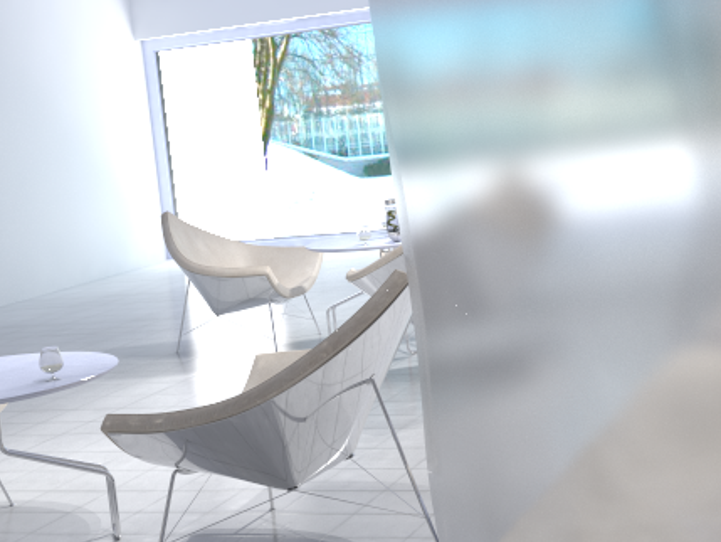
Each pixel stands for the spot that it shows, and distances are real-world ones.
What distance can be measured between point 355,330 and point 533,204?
1568 mm

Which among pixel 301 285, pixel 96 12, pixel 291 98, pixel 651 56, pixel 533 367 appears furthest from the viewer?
pixel 291 98

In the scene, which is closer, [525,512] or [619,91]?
[619,91]

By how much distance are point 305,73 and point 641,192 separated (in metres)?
12.5

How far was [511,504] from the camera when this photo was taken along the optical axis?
239cm

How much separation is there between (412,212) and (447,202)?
59mm

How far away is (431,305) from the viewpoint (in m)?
2.41

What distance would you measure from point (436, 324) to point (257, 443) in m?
1.52

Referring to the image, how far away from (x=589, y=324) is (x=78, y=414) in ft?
14.9

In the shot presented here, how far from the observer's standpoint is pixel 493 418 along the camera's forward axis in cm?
241

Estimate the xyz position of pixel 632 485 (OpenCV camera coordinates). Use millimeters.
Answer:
(418, 328, 2317)

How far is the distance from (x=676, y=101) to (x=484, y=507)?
2.30 ft

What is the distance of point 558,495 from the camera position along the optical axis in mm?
2366

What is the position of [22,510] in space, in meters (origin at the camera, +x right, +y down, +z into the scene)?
(-1.11, 0.79, 4.94)

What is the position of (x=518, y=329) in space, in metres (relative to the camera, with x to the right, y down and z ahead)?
(0.25, 0.09, 2.36)

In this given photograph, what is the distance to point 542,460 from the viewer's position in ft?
7.80

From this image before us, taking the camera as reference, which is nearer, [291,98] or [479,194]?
[479,194]

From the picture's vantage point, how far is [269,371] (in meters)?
4.59

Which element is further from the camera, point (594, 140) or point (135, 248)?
point (135, 248)

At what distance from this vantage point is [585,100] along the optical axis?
7.42 ft

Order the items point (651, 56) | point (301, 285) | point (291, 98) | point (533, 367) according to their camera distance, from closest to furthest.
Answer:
1. point (651, 56)
2. point (533, 367)
3. point (301, 285)
4. point (291, 98)

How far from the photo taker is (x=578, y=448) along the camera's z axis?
91.9 inches

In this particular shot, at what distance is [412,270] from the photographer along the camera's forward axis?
239cm
